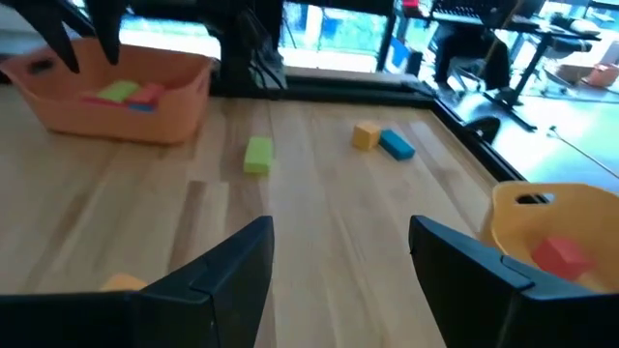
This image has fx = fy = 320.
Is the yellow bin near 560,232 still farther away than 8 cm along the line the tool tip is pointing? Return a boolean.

True

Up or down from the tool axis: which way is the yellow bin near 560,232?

Down

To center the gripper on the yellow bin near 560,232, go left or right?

Right

